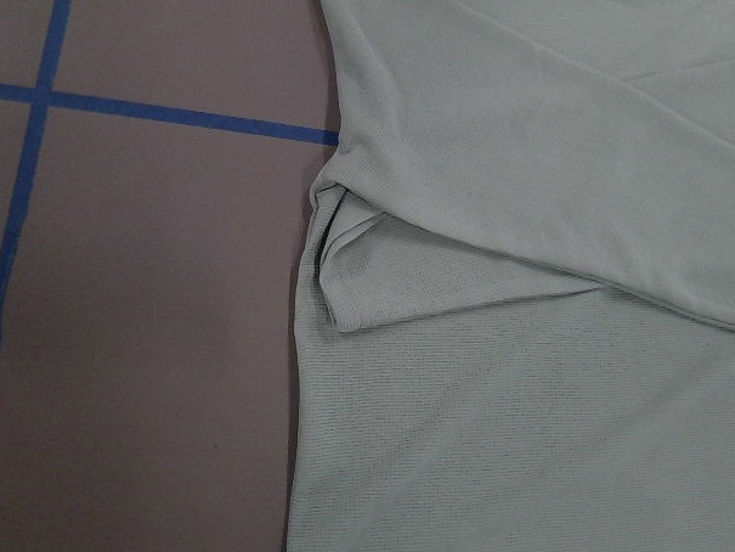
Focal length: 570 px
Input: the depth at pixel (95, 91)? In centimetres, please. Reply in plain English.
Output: 34.8 centimeters, roughly.
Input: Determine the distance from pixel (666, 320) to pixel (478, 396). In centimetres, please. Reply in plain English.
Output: Estimated: 14.9 centimeters.
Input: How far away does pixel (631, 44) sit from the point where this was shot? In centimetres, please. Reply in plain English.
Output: The camera is 43.5 centimeters from pixel (631, 44).
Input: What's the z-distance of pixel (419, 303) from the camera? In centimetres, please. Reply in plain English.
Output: About 35.3 centimeters.
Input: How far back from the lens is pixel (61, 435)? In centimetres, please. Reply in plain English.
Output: Close to 30.3 centimeters.
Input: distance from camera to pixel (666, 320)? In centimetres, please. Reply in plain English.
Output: Roughly 38.7 centimeters.
